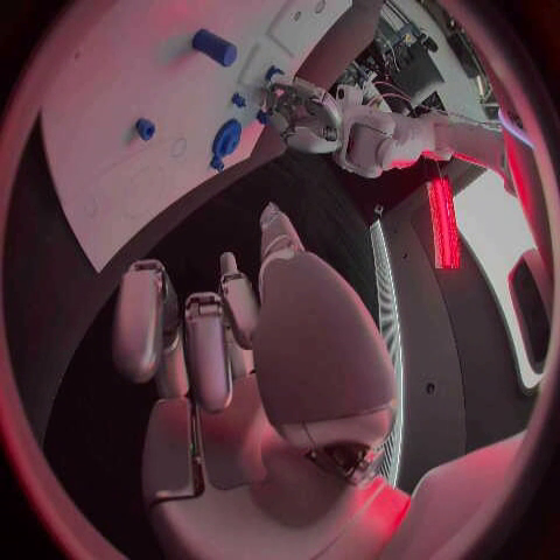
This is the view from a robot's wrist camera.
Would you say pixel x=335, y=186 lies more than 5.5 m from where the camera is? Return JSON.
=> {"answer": false}
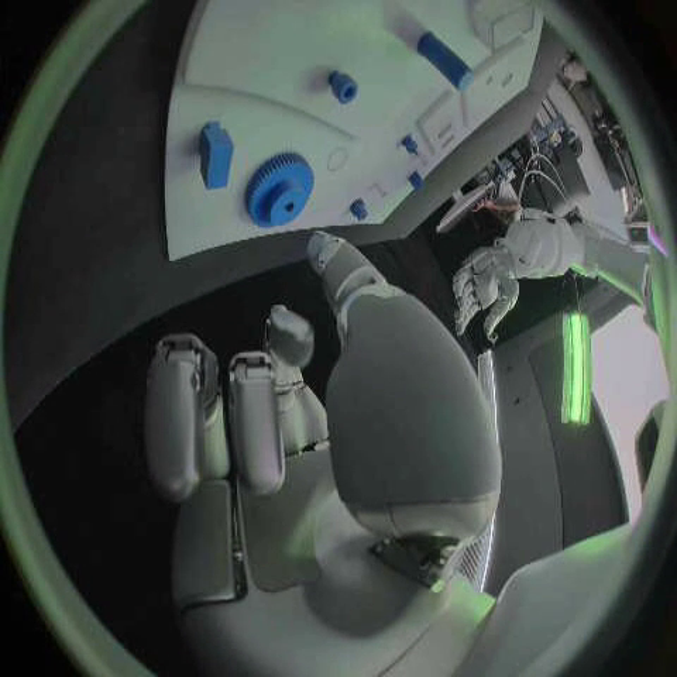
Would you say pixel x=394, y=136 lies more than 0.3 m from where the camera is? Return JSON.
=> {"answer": false}
